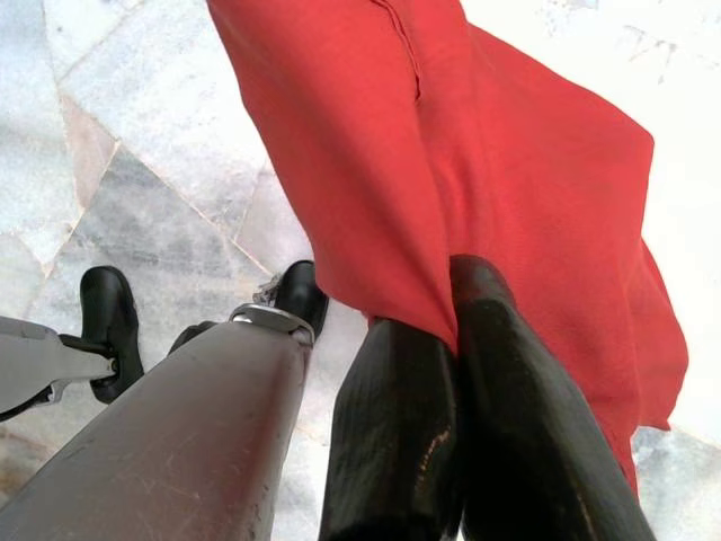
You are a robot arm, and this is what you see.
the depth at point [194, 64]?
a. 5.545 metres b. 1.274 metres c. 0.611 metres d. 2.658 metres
c
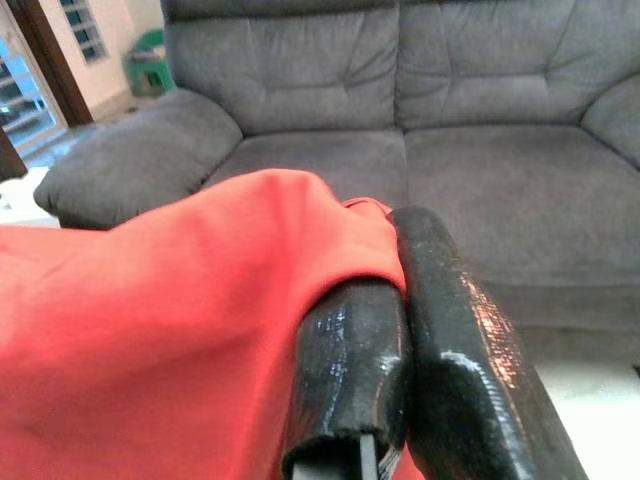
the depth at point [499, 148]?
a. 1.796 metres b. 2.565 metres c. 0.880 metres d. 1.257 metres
c
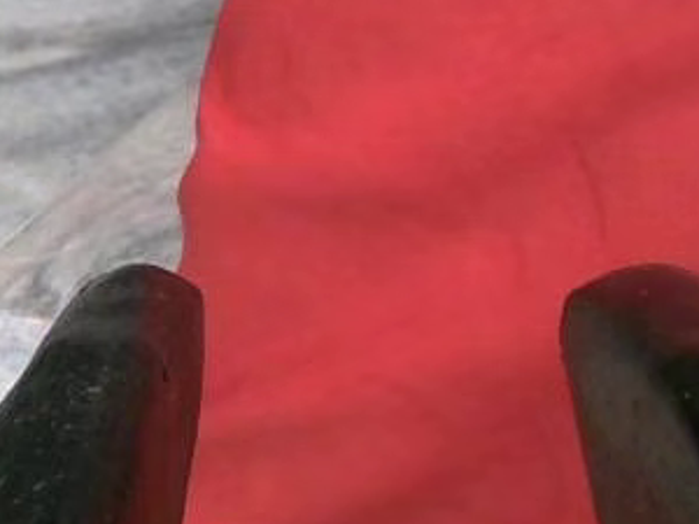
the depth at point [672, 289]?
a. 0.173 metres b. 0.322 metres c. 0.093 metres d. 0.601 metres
c
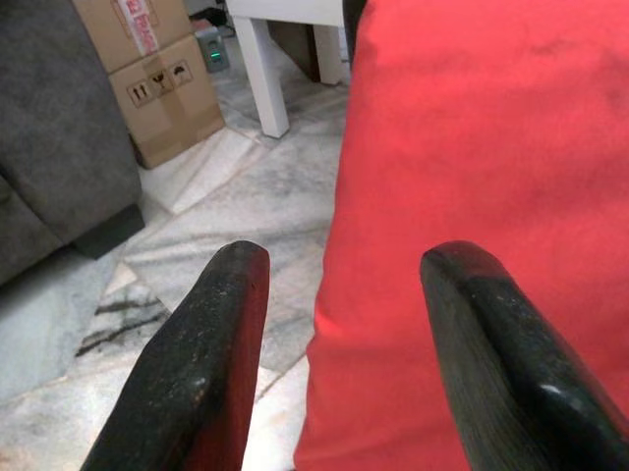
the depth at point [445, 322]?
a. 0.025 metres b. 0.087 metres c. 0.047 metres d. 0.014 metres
b
